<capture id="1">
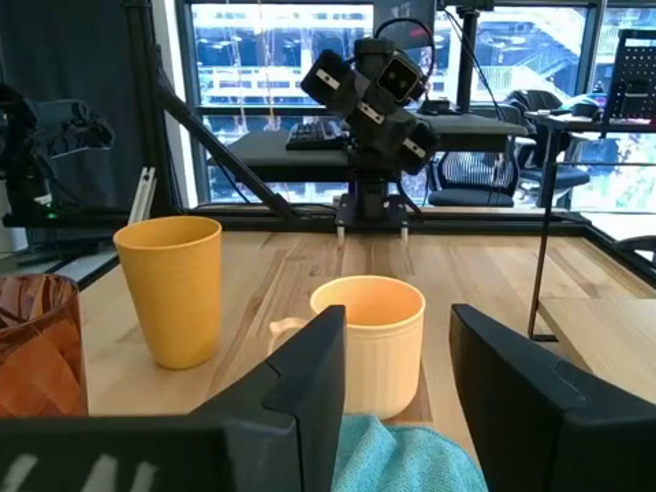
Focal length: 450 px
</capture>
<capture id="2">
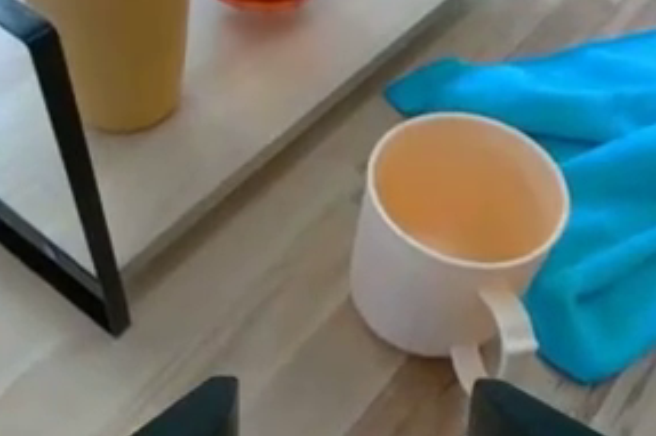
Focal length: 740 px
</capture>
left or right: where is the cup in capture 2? right
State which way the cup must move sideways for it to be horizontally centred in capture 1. right
